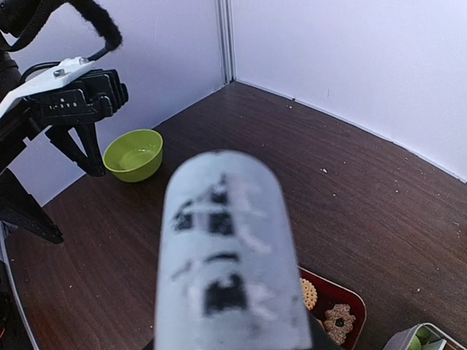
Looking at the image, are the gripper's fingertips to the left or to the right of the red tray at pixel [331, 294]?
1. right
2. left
2. left
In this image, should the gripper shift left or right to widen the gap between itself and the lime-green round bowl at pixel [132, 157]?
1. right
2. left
1. right
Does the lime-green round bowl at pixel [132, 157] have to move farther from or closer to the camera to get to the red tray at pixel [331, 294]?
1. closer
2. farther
1. closer
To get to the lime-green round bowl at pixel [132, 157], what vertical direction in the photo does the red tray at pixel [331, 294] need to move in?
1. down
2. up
2. up
